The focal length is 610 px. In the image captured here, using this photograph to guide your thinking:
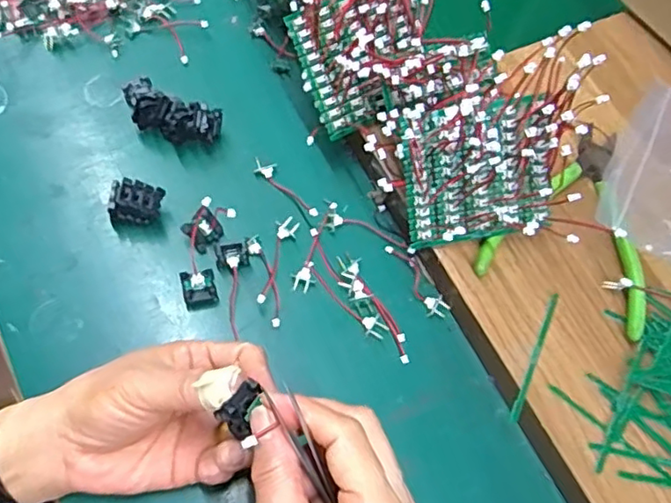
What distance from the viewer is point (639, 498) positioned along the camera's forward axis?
13.44 inches

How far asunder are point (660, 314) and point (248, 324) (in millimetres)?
252

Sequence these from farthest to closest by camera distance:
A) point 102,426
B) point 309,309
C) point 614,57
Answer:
point 614,57
point 309,309
point 102,426

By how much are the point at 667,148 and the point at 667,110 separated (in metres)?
0.04

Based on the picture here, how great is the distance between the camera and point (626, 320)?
1.244 feet

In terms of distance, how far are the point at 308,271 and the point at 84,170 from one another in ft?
0.55

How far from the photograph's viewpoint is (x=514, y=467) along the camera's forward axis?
14.18 inches

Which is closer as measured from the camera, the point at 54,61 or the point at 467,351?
the point at 467,351

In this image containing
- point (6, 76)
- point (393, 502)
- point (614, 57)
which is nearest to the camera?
point (393, 502)

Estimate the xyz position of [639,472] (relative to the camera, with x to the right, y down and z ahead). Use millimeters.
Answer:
(168, 122, 346)

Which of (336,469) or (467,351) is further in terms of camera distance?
(467,351)

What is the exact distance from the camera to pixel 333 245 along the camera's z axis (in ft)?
1.31

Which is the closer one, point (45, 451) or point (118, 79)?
point (45, 451)

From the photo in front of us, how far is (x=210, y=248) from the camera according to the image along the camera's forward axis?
1.281 ft

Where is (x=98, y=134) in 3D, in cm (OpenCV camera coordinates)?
(-16.6, -8.2, 41.4)

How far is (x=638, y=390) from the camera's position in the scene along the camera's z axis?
0.36 m

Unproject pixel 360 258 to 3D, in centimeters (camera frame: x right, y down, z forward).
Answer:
(1.6, 0.5, 39.9)

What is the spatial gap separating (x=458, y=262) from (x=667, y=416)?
0.477 ft

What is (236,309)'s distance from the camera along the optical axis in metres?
0.38

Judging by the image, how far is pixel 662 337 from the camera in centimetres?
37.5

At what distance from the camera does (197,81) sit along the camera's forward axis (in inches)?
17.44

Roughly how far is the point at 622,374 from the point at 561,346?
0.04 m

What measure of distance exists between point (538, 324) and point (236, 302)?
186 millimetres
